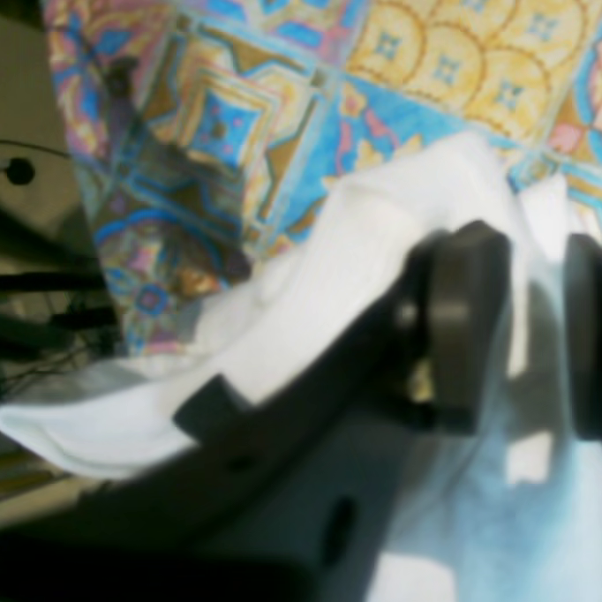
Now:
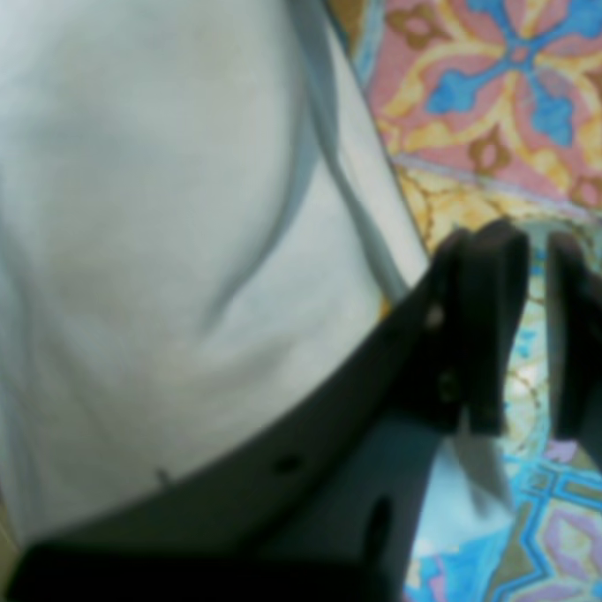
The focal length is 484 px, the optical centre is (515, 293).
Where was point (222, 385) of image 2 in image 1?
out of view
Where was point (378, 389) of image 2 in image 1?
on the gripper
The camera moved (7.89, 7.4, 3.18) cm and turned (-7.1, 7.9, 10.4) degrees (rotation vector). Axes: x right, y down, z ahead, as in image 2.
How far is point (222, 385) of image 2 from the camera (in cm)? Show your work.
Same point in image 1: out of view, so can't triangulate
Depth: about 16.1 cm
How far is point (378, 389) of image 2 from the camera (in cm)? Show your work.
Same point in image 1: it moves with the camera, so can't triangulate
Depth: about 7.1 cm
